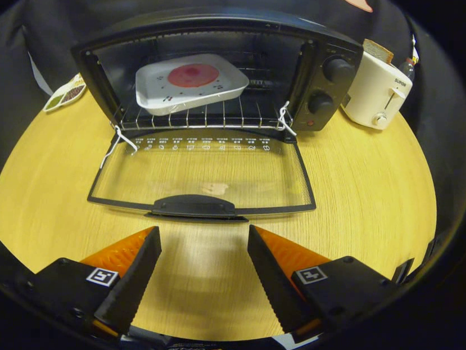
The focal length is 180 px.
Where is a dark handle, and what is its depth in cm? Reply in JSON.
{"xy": [193, 206], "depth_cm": 16.6}
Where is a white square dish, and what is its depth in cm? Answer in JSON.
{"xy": [187, 85], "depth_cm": 22.0}
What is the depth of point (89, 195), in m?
0.173
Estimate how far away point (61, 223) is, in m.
0.173
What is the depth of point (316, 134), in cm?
27.3
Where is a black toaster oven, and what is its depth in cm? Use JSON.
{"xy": [325, 85], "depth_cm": 16.6}
